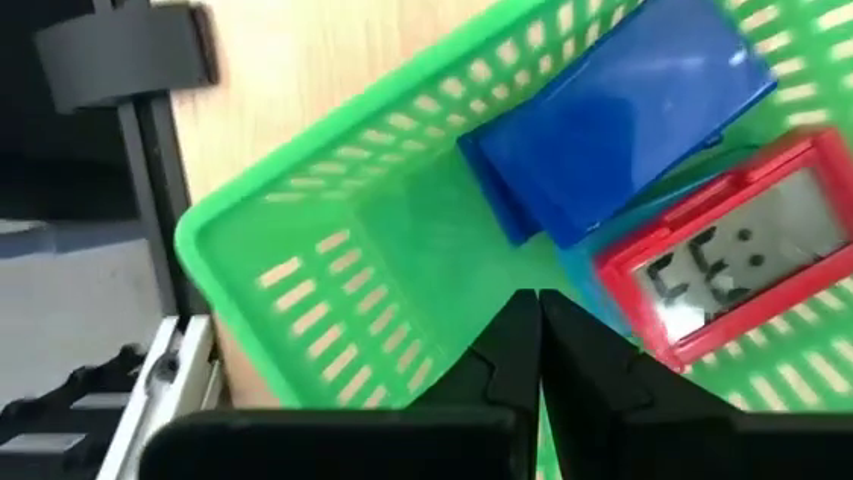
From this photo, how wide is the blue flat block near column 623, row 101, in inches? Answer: 1.3in
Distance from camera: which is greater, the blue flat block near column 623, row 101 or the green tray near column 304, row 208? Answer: the green tray
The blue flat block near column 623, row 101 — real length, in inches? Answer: 2.7in
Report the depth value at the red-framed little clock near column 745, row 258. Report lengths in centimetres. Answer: 11.3cm
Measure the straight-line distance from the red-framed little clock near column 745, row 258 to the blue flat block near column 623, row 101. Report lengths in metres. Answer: 0.046m
